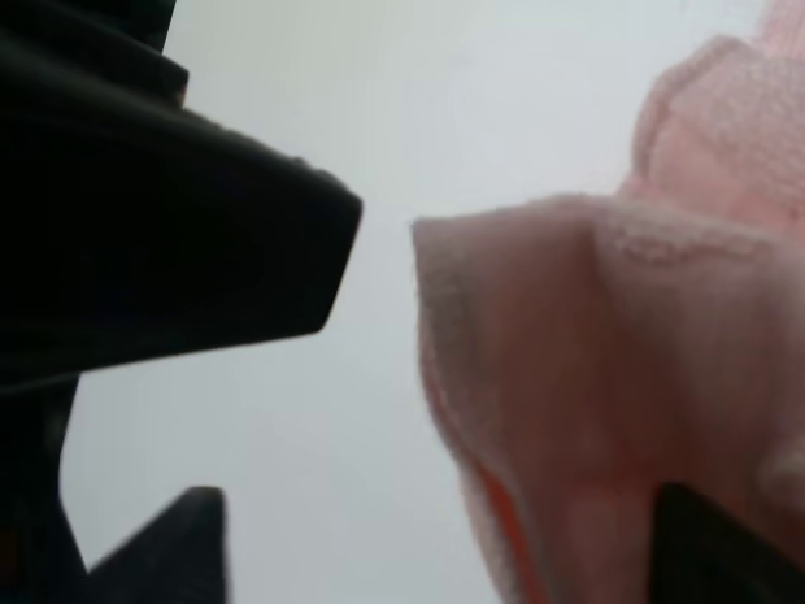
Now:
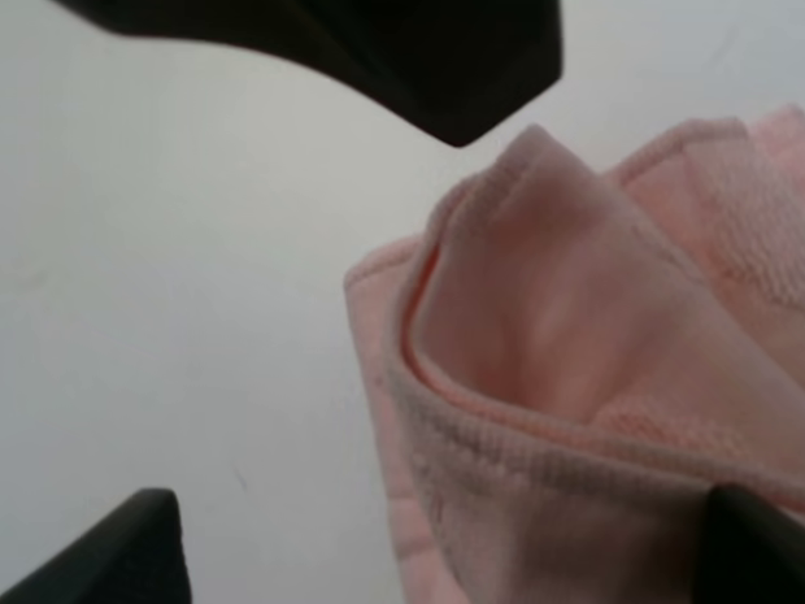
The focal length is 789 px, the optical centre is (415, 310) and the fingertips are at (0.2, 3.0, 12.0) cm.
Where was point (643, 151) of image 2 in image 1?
[636, 138]
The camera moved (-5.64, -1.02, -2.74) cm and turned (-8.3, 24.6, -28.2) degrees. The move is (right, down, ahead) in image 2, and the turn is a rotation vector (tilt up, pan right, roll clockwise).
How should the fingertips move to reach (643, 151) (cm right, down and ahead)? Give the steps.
Same point in image 1: (636, 138)
Lens distortion: small
Without the rotation = (636, 138) rotated by (8.3, -24.6, 28.2) degrees = (388, 71)
Parallax in x = 388 − 643 = -255 px
Pixels from centre = 388 − 415 = -27 px
Depth = (focal length × move right − pixels from centre × move ahead) / parallax = (789 × (-5.64) − (-27) × (-2.74)) / (-255) = (-4449.96 − 73.98) / (-255) = -4523.94 / (-255) = 17.7 cm
Right of the camera = (x − centre x) × depth / focal length = (643 − 415) × 17.7 / 789 = 5.1 cm
Down from the camera = (y − centre y) × depth / focal length = (151 − 310) × 17.7 / 789 = -3.6 cm
From the fingertips = (right, down, depth) − fingertips = (5.1, -3.6, 17.7) − (0.2, 3.0, 12.0) = (4.9, -6.6, 5.7) cm
Would the fingertips close on that exact spot? no
